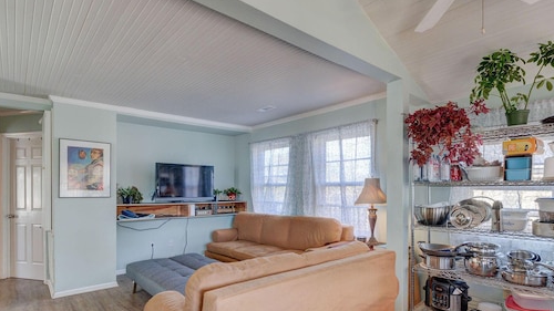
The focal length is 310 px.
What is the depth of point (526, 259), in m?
2.382
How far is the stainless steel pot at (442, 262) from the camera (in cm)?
264.8
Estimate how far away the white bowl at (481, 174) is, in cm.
244.3
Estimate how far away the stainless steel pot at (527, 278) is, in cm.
222.1
